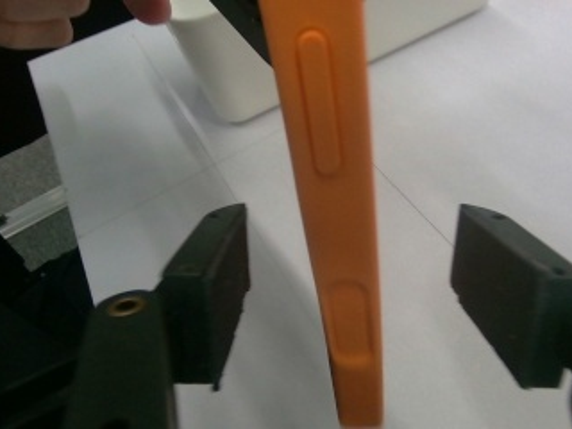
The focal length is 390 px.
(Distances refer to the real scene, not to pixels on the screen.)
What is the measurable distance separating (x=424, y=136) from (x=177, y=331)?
0.24 m

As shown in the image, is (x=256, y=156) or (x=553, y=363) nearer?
(x=553, y=363)

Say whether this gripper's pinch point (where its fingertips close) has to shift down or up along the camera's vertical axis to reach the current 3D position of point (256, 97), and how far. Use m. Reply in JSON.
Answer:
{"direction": "up", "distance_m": 0.094}

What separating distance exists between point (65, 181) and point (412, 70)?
28.9 centimetres

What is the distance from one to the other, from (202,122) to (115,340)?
0.28 meters

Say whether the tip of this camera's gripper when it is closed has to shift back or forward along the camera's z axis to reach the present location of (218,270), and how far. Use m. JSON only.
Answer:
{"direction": "back", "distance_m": 0.032}

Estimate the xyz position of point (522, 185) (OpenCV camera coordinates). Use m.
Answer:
(0.149, -0.019, 0.233)

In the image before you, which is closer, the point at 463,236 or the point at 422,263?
the point at 463,236

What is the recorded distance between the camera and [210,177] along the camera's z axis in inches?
11.35

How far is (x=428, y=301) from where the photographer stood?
207 millimetres

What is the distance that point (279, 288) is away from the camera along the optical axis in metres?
0.23

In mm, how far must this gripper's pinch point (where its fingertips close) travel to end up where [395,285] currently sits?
119

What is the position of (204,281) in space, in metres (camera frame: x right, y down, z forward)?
(-0.015, 0.013, 0.074)

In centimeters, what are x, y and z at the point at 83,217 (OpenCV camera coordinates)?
(-14.6, 0.2, 29.1)

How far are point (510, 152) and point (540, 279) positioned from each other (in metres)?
0.21

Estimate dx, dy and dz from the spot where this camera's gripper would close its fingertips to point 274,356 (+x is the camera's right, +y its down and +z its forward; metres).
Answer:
(-0.023, 0.070, 0.098)

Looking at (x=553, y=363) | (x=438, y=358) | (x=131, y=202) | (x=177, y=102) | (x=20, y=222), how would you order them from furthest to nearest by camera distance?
(x=20, y=222)
(x=177, y=102)
(x=131, y=202)
(x=438, y=358)
(x=553, y=363)

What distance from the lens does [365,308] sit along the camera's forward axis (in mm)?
82

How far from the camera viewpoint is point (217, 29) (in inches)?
9.53

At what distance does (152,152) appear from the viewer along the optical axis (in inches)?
12.39

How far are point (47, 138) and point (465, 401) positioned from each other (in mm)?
1601

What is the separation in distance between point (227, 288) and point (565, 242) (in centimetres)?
21.1

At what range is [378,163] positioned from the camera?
26.5 centimetres

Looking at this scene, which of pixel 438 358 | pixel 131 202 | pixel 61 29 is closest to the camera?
pixel 61 29

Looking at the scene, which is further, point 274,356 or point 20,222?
point 20,222

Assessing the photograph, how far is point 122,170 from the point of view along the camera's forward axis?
1.015 feet

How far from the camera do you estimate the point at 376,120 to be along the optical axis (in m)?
0.29
